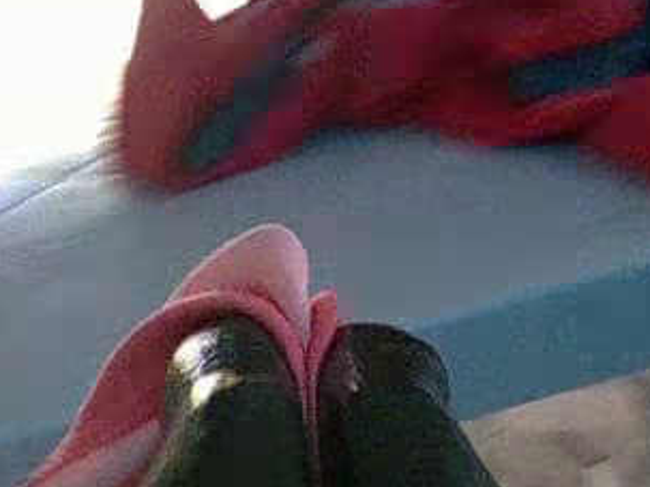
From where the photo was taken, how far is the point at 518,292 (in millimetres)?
264

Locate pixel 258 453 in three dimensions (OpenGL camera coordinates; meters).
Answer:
(-0.005, -0.016, -0.066)

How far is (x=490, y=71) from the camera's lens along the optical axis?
0.416 meters

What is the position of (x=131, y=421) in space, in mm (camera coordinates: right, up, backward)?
(-22, -20, -95)

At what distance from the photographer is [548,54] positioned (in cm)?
39.9

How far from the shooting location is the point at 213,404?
72mm

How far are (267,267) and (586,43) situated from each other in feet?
1.090

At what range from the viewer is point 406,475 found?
66 millimetres

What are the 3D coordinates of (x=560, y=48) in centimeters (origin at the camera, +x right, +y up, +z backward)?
(10.1, 8.3, -39.8)

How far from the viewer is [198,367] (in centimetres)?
8.1

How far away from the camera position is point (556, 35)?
40.4 centimetres

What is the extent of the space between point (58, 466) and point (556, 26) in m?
0.360

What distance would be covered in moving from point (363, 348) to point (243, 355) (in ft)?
0.039

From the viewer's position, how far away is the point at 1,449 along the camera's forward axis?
0.232 meters

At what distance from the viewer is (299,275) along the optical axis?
0.102m
